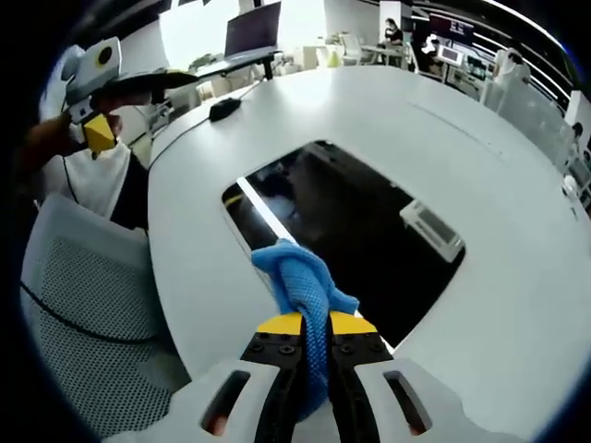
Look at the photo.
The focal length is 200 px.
How far off is pixel [251, 245] from whoever took this picture?
Its depth is about 0.168m.
Tell me the distance from the camera to the blue cloth near [303, 293].
The blue cloth near [303, 293] sits about 0.109m away.
Between pixel [191, 220] and pixel [169, 269], which is nearer the lens?
Pixel [169, 269] is the nearer one.
Find the distance between the blue cloth near [303, 293] and pixel [251, 245].
My estimate is 0.079m.
Range to pixel [276, 69]?
Approximately 3.654m.
Estimate the distance between the camera and pixel [162, 202].
Its depth is about 0.224m.
